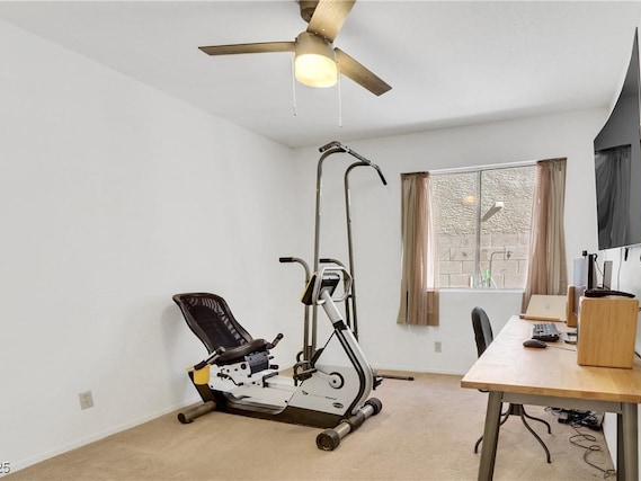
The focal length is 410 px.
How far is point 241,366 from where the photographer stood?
324 centimetres

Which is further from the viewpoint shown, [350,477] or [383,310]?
[383,310]

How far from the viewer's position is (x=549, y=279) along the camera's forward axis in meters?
3.99

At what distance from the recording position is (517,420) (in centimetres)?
311

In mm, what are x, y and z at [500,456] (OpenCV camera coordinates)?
(1095, 1317, 2534)

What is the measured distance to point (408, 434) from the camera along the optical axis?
114 inches

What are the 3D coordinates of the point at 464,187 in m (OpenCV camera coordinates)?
(1.58, -0.58, 4.55)

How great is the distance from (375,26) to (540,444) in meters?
2.81

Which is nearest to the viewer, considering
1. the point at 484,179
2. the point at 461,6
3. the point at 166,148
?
the point at 461,6

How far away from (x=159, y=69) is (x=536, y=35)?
2.57 meters

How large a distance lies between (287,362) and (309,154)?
2.59 meters

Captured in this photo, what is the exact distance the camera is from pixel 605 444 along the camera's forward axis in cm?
270

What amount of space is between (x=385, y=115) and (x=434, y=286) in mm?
1907

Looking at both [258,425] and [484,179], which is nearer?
[258,425]

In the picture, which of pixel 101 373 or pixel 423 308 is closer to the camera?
pixel 101 373

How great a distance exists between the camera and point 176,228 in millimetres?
3526

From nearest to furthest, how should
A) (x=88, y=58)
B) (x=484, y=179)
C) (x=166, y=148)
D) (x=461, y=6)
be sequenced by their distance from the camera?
(x=461, y=6) → (x=88, y=58) → (x=166, y=148) → (x=484, y=179)

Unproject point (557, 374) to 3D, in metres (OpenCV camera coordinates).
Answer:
(0.91, 0.52, 1.62)

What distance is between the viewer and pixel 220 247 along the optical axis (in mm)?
4007

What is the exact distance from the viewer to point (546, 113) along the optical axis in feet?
13.4

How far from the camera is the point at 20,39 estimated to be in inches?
96.9

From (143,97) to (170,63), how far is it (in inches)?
20.2

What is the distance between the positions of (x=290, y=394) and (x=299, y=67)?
2503mm
